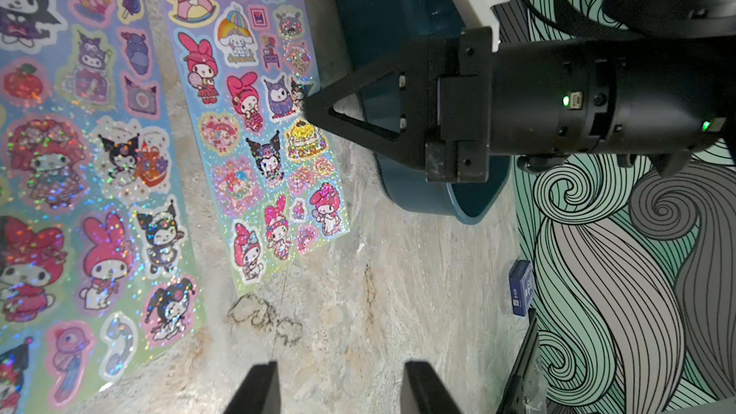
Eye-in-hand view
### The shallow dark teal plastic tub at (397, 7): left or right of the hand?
Right for the shallow dark teal plastic tub at (397, 7).

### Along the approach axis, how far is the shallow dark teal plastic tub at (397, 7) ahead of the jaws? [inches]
8.2in forward.

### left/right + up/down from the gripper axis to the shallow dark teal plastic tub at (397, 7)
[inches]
To line the gripper up with the shallow dark teal plastic tub at (397, 7) in its own frame, it should move 1.5in right and 2.7in up.

